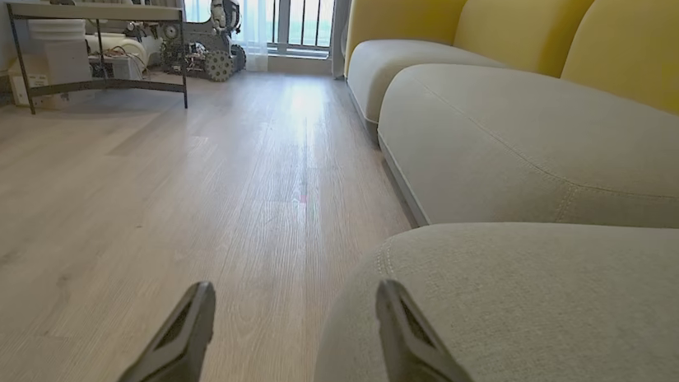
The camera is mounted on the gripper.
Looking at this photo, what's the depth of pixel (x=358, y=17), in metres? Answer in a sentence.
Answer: The estimated depth of pixel (x=358, y=17) from the camera is 2.685m.
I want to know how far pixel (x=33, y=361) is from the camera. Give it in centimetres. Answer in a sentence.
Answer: Along the camera's viewing axis, pixel (x=33, y=361) is 56.8cm out.
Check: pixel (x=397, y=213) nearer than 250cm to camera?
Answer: Yes
